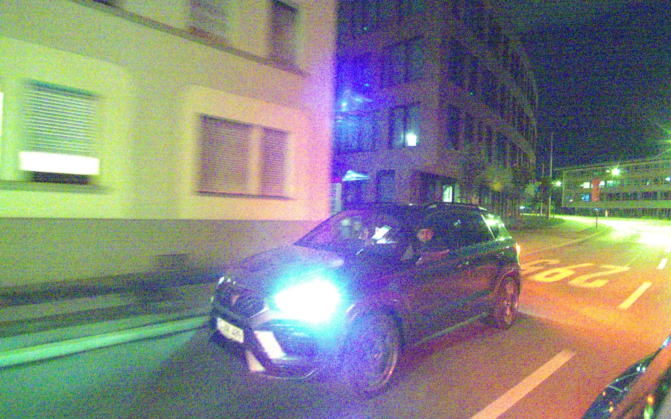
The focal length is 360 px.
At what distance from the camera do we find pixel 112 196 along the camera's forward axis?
6531 millimetres

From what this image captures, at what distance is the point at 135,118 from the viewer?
6668 millimetres

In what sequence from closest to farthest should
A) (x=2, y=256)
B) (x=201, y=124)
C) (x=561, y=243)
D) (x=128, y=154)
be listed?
(x=2, y=256), (x=128, y=154), (x=201, y=124), (x=561, y=243)

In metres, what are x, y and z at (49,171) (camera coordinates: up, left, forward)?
(0.64, 4.96, 6.15)

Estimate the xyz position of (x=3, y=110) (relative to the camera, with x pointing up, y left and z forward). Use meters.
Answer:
(1.49, 5.16, 5.49)

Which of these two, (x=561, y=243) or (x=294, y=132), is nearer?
(x=294, y=132)

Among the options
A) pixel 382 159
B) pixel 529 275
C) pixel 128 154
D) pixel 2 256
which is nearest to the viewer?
pixel 2 256

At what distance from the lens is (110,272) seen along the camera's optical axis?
6458 millimetres

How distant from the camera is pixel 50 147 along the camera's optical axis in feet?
20.0

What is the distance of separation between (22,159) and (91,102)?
57.3 inches

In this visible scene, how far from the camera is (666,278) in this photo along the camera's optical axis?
26.8ft

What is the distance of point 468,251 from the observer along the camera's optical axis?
4.13 m

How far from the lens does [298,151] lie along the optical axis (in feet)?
30.2

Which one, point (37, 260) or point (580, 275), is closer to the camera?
point (37, 260)

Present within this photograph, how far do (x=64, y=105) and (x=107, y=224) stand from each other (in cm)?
212

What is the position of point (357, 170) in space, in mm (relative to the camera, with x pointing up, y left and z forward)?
(2773, -1639, 26754)

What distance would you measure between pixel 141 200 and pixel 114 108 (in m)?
1.67

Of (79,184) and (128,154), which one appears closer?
(79,184)

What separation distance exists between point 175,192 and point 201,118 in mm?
1686

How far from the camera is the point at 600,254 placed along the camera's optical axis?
480 inches

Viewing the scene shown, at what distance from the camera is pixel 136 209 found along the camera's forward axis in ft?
22.2

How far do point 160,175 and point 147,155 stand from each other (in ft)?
1.40

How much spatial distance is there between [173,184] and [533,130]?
1870 inches
